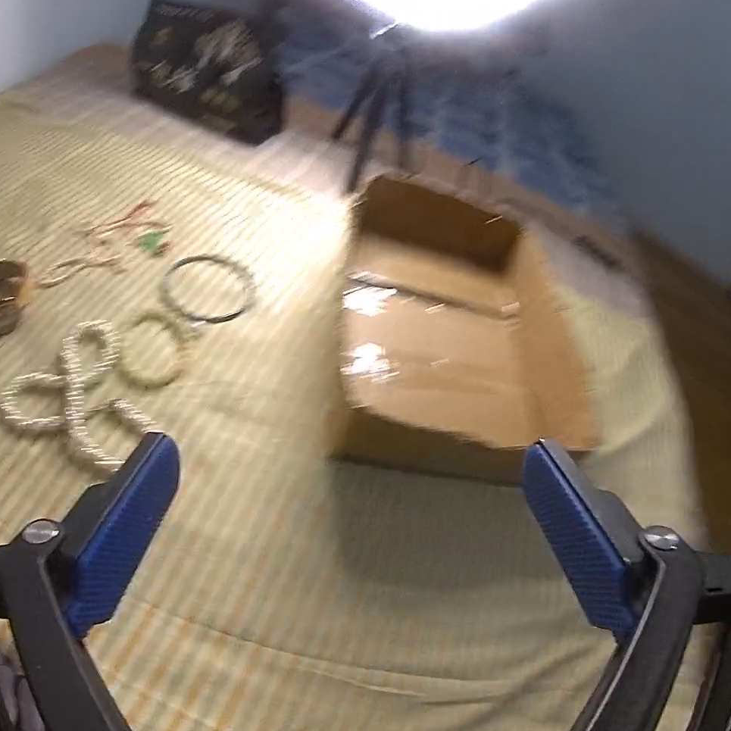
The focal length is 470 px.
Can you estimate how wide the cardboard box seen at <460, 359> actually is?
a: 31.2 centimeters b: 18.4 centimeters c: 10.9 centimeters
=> b
